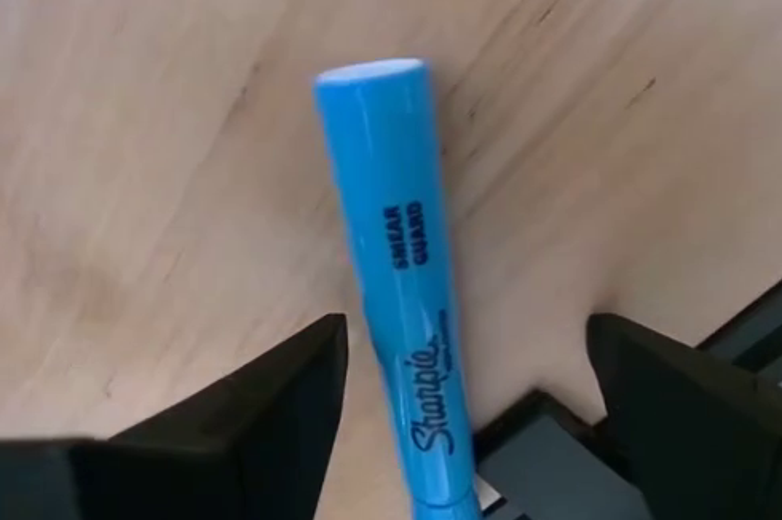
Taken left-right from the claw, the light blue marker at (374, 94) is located 2cm to the left.
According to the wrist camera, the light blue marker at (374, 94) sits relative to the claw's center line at 5cm up.
